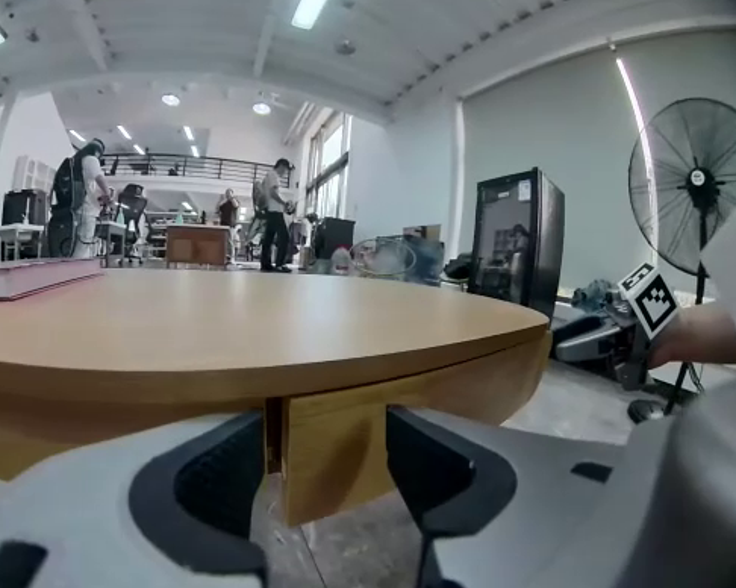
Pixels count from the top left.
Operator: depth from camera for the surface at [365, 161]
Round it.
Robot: 360 cm
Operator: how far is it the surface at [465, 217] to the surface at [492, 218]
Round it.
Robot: 129 cm
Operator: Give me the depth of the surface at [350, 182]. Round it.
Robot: 403 cm
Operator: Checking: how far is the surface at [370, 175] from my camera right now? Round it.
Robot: 353 cm
